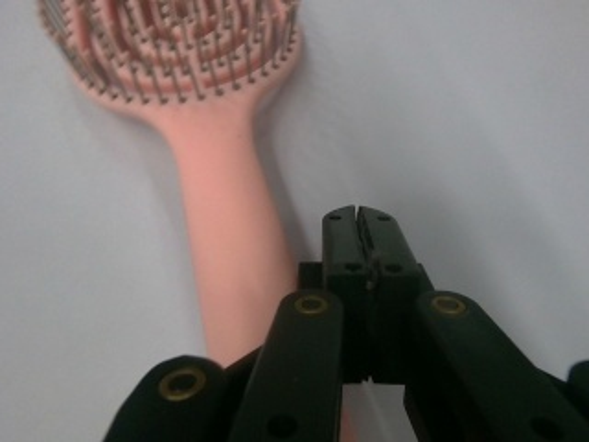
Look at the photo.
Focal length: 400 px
**Pick the nearer of the point at [76, 192] and the point at [358, 407].**
The point at [358, 407]

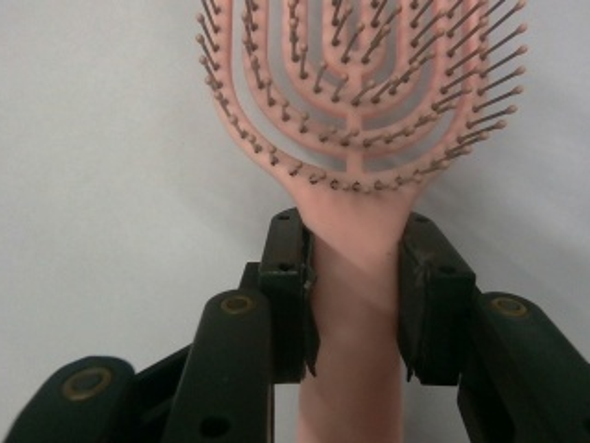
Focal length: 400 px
**Pick the nearer of the point at [430, 344] and the point at [23, 26].**
The point at [430, 344]

